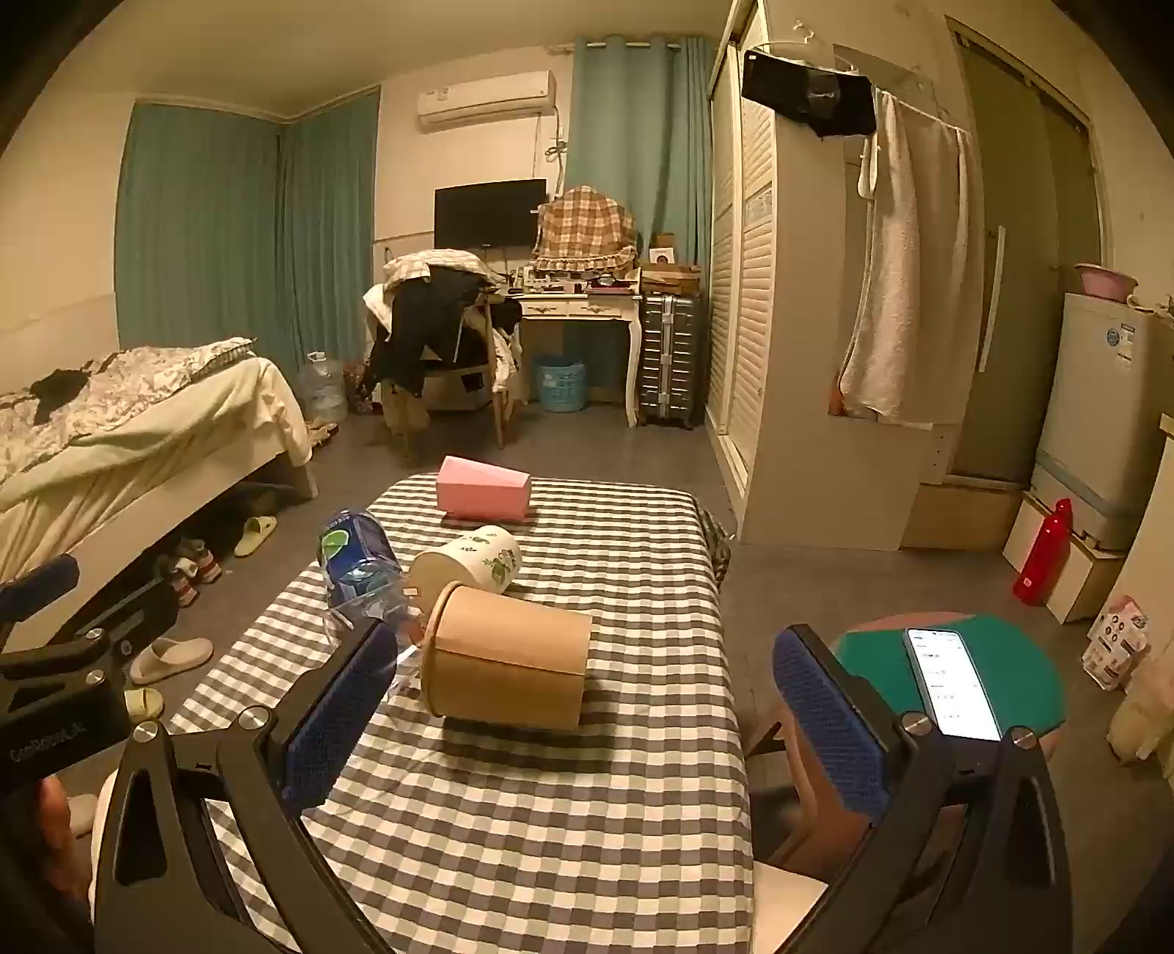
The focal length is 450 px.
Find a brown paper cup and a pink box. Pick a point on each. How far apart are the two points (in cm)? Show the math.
Brown paper cup: pixel (503, 660), depth: about 21.7 cm
Pink box: pixel (470, 488), depth: about 46.2 cm
Offset in the image plane: about 12.0 cm
Depth offset = 46.2 - 21.7 = 24.5 cm
Distance = sqrt(offset in the image plane^2 + depth offset^2) = sqrt(12.0^2 + 24.5^2) = 27.3 cm
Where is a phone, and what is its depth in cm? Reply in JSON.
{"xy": [935, 654], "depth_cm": 31.4}
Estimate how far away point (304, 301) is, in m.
2.790
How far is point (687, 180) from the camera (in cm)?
207.9
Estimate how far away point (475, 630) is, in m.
0.225
